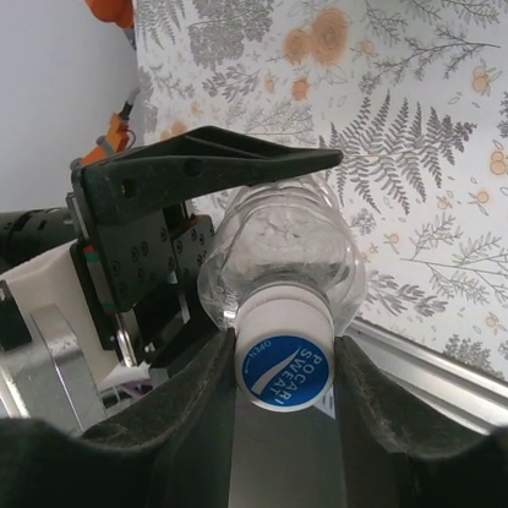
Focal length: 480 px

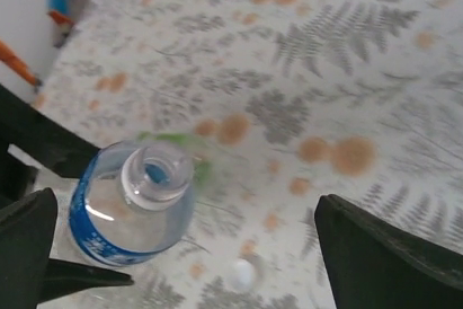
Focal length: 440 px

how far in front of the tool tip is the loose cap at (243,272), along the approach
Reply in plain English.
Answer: In the gripper's forward direction, the gap from the tips to the loose cap at (243,272) measures 9.8 centimeters.
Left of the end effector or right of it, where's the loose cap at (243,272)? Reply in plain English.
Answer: Horizontally, the loose cap at (243,272) is offset from the gripper to the right.
